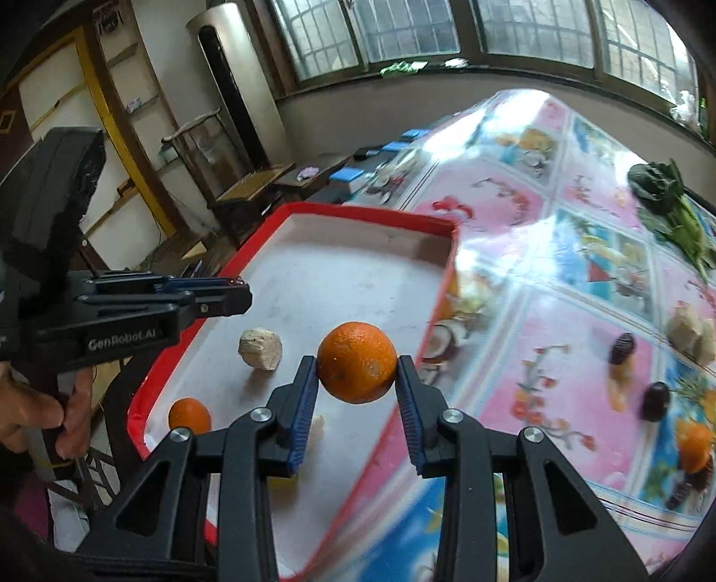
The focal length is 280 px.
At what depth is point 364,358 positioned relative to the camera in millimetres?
107

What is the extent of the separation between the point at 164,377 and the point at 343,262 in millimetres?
210

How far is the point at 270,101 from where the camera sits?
1.468 m

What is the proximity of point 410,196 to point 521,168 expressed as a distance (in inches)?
6.22

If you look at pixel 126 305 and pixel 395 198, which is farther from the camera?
pixel 395 198

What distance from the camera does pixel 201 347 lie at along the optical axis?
23.8 centimetres

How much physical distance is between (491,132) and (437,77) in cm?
104.3

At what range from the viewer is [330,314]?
0.228m

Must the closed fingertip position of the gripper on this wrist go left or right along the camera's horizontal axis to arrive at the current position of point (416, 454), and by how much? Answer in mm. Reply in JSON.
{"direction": "right", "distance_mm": 17}

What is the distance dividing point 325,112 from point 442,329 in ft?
5.743

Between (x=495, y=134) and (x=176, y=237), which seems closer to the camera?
(x=495, y=134)

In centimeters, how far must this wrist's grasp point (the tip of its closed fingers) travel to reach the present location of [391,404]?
5.6

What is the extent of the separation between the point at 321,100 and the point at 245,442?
1.852 meters

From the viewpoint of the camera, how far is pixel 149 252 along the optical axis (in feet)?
5.114

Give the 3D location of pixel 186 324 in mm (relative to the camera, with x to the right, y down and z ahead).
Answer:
(-87, 16, 123)

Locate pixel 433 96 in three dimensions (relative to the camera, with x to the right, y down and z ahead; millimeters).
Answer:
(384, -974, 1054)

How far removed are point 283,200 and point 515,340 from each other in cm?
143.1

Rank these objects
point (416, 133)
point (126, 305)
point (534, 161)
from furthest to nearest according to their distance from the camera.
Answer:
1. point (416, 133)
2. point (534, 161)
3. point (126, 305)

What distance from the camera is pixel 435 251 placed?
9.74 inches

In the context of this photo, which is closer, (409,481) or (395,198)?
(409,481)

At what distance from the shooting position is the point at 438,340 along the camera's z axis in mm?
194

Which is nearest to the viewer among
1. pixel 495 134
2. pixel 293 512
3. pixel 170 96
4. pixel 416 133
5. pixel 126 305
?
pixel 126 305

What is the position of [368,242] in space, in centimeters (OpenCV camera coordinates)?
(1.3, -5.3, 27.7)

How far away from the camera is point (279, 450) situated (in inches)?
2.62

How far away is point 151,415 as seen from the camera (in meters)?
0.192

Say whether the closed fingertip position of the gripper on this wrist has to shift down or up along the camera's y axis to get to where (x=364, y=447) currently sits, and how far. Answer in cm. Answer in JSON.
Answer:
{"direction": "down", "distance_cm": 5.8}

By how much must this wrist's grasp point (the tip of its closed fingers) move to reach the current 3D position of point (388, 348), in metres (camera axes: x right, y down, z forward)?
(0.013, -0.014, -0.017)
